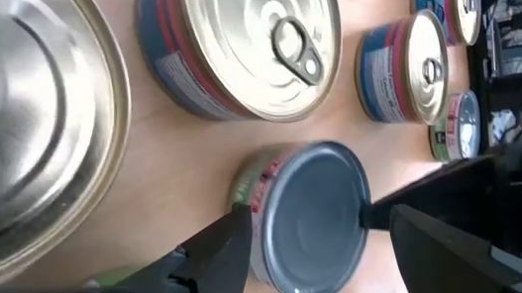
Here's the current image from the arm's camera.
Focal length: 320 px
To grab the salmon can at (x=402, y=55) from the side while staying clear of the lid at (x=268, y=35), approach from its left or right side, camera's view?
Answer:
right
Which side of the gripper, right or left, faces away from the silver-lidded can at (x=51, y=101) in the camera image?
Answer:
right
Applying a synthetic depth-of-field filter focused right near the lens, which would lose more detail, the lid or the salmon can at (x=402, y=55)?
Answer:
the salmon can
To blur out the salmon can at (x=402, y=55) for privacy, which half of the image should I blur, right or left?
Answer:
right
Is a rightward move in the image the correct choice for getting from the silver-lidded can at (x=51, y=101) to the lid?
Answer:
yes
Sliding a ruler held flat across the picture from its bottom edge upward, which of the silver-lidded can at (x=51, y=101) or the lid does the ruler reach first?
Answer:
the silver-lidded can
